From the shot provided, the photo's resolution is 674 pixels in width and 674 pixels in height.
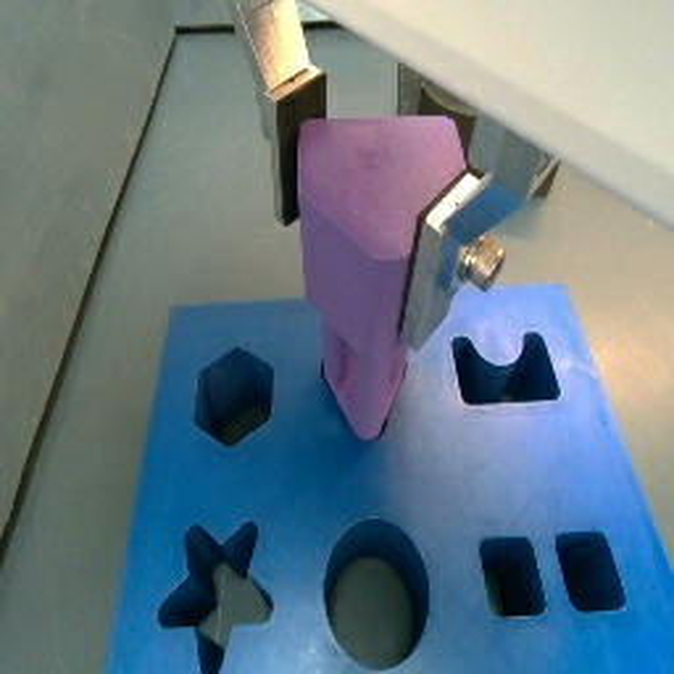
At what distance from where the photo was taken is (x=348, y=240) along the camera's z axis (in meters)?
0.126

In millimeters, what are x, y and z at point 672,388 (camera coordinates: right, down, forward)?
(222, 23, 264)

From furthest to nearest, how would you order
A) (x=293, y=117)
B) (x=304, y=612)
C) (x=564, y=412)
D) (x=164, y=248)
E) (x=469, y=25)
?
(x=164, y=248)
(x=564, y=412)
(x=304, y=612)
(x=293, y=117)
(x=469, y=25)

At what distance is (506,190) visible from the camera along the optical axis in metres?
0.096

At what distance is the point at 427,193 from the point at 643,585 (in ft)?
0.502

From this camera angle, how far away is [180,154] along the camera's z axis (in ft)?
1.262

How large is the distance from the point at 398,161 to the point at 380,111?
11.86 inches

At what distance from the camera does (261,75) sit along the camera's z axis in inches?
5.25

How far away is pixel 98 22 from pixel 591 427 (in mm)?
469

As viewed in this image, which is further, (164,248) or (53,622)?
(164,248)

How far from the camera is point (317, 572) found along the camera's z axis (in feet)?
0.573

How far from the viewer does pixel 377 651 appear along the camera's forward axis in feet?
0.648

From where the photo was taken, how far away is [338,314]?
0.498 ft

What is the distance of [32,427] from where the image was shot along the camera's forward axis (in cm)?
25.3

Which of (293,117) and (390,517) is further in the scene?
(390,517)

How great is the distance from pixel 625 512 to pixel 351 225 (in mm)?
161

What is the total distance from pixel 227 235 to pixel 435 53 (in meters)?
0.284

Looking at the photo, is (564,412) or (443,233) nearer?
(443,233)

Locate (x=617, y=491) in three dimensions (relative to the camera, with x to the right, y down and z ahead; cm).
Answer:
(13.2, 5.2, 18.6)

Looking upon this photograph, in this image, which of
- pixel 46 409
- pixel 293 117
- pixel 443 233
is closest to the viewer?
pixel 443 233

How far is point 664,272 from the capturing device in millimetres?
307

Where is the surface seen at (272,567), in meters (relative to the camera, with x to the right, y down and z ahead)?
(-0.024, 0.073, 0.176)

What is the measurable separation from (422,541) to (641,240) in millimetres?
279
